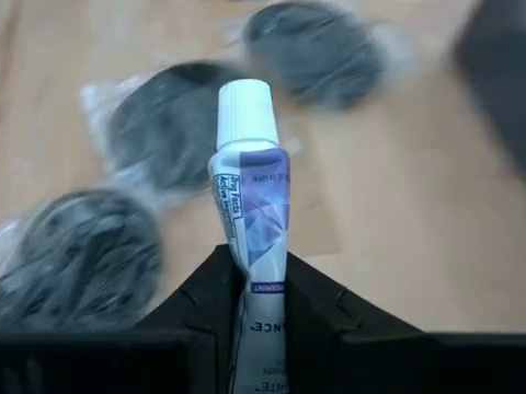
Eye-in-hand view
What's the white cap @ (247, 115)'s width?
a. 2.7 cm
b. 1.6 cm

b

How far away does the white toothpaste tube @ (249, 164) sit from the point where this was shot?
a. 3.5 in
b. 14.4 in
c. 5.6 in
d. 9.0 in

a

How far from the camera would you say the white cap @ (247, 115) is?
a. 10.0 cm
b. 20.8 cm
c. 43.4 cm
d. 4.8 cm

a

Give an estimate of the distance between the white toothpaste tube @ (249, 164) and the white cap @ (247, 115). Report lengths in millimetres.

19 mm.

